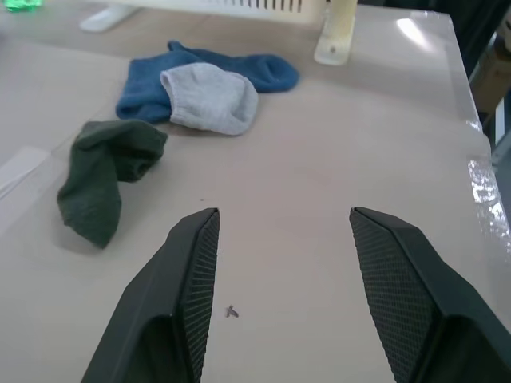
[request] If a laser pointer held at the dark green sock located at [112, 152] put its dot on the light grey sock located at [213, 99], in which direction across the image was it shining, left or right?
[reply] Right
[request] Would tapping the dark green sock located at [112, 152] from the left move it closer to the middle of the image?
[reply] Yes
